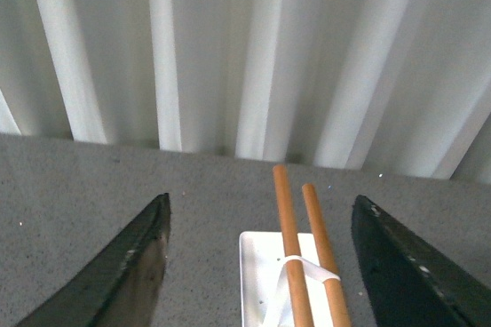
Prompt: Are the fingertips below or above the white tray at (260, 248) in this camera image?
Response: The fingertips appear above the white tray at (260, 248) in the camera image.

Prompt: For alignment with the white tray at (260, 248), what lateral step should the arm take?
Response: I need to move sideways to line up with the white tray, and the move is 0.038 m right.

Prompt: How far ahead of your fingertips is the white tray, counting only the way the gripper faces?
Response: Looking down the gripper's axis, the fingertips are behind the white tray by 0.256 m.

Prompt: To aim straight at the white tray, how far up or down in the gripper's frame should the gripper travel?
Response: In the tool frame, the up-or-down offset from the tool line to the white tray is 0.300 m down.

